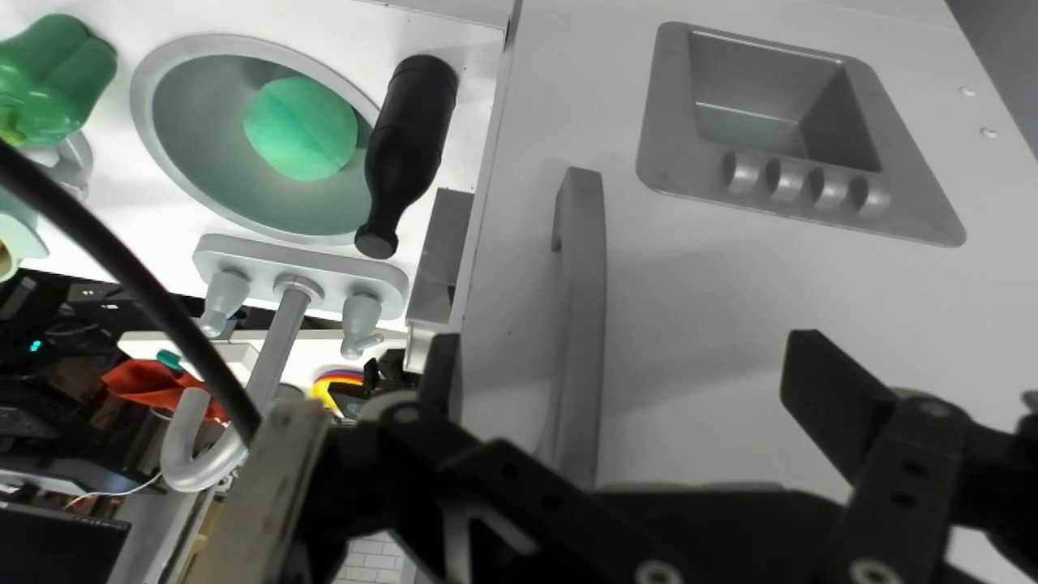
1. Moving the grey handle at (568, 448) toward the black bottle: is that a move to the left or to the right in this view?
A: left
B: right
A
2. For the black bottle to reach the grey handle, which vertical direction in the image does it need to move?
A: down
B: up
A
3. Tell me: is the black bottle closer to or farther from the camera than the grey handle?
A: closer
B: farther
B
